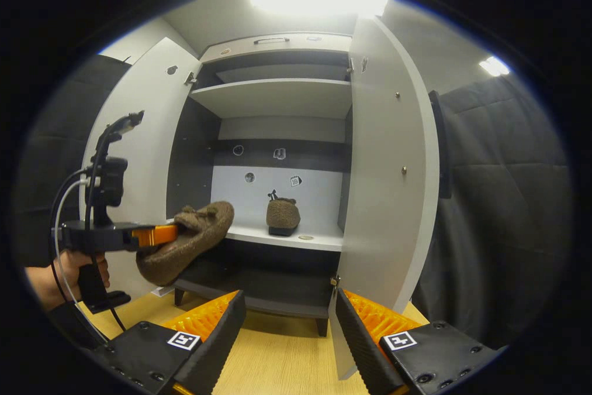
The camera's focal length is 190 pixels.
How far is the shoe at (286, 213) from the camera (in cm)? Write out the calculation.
Real span ≈ 7.7 cm
Endpoints: (266, 212), (299, 215)
Apparent span = √((299 - 266)² + (215 - 212)²) = 33 px
Distance = focal length × real span / apparent span = 190 × 7.7 / 33 = 44.3 cm
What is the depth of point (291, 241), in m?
0.391
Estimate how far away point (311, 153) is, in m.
0.674
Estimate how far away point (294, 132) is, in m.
0.657
